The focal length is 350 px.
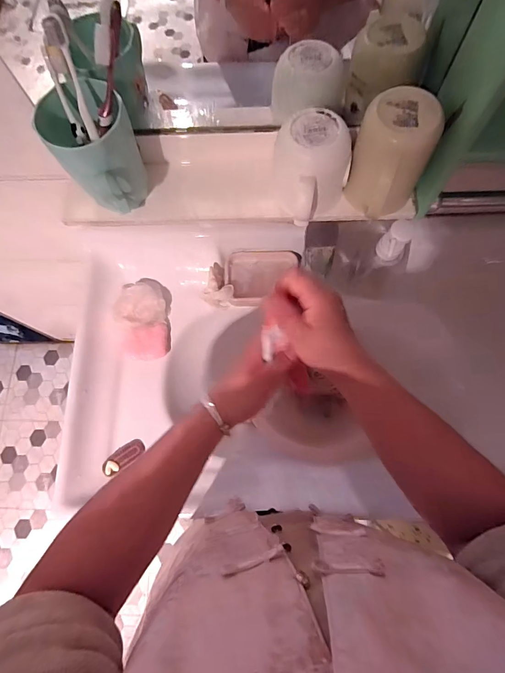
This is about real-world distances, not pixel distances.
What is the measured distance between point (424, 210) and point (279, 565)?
410mm

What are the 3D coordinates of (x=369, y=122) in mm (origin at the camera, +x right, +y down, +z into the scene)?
(119, -217, 357)

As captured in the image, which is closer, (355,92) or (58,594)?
(58,594)

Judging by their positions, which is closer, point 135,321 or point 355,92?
point 355,92

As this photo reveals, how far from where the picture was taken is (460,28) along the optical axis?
331 millimetres

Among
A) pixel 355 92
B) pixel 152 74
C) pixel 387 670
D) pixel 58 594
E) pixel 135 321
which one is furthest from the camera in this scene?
pixel 152 74

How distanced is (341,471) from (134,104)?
582mm

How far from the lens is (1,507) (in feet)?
4.176

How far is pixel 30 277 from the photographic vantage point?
132.6 cm

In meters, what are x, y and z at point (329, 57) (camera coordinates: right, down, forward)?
(0.086, -0.314, 0.396)

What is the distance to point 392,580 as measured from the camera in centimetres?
22.3

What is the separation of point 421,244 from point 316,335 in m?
0.410

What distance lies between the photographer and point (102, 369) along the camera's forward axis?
1.979 ft

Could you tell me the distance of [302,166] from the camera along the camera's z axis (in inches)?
14.87

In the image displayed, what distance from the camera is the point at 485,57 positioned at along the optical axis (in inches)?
11.70

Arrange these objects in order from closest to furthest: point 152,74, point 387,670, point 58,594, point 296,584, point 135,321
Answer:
point 387,670
point 296,584
point 58,594
point 135,321
point 152,74

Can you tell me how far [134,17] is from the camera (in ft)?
6.403

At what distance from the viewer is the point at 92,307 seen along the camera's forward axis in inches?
25.00

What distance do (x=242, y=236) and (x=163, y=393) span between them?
0.313 metres

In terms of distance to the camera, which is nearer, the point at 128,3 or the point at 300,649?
the point at 300,649

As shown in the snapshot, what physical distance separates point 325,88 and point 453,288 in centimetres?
41.6

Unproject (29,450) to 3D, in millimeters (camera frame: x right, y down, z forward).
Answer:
(-826, 423, 1299)

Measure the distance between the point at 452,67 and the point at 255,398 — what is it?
1.255ft
